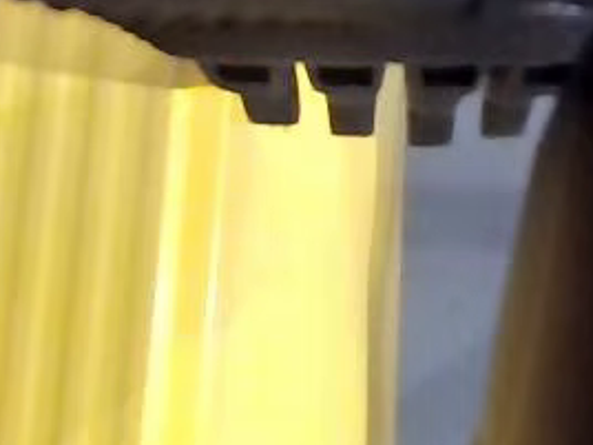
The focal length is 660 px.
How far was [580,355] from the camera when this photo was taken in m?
0.057

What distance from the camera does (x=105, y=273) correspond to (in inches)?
5.59

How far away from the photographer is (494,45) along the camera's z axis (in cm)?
6.4

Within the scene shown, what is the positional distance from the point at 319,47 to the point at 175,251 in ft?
0.263

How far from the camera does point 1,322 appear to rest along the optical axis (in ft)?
0.492

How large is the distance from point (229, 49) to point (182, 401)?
95 millimetres

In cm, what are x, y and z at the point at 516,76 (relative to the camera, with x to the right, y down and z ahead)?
(3.3, -2.2, 9.3)

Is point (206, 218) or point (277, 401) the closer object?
point (206, 218)

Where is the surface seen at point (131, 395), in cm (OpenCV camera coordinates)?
(-3.2, 3.4, 14.0)

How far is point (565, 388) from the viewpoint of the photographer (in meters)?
0.060

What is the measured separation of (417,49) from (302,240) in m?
0.196

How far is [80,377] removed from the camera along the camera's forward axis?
0.471 ft

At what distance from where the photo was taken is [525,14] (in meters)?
0.054

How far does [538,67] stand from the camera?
0.078 metres

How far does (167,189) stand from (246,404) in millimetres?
135

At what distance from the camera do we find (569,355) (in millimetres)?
59

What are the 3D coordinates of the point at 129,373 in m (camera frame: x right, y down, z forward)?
(-0.033, 0.030, 0.140)

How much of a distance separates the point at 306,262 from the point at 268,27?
0.663 feet
